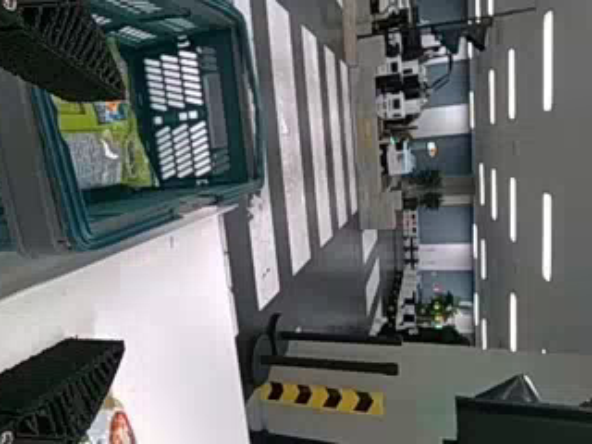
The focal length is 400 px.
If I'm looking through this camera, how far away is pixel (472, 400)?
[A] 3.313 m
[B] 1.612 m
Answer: [B] 1.612 m
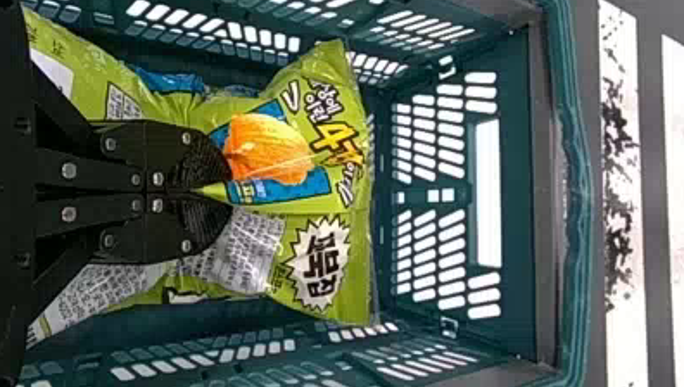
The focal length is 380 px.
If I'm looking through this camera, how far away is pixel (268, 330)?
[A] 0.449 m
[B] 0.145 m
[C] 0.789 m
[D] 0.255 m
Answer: [D] 0.255 m
